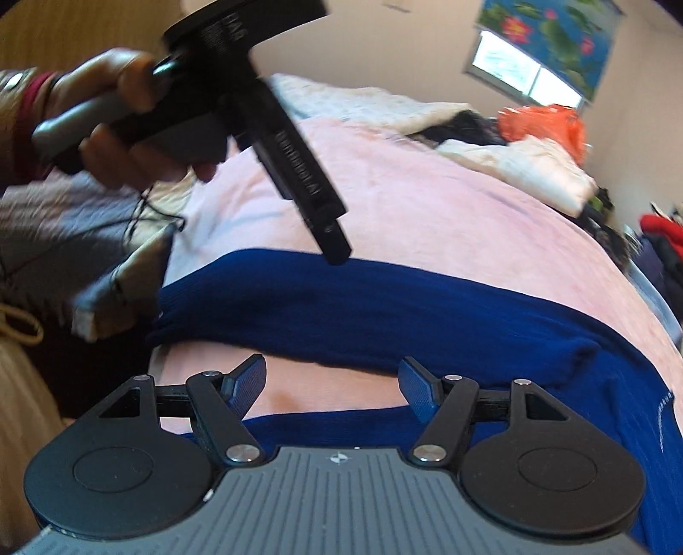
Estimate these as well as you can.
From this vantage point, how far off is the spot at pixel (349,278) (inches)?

Around 10.4 inches.

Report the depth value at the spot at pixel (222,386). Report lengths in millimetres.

Estimated at 92 millimetres.

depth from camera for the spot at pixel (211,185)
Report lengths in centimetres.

Around 33.3 centimetres.

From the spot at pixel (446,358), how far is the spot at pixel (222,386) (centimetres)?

Around 18.6 centimetres, point to point.

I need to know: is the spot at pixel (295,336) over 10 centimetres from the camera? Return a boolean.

True

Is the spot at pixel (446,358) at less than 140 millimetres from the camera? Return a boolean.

False

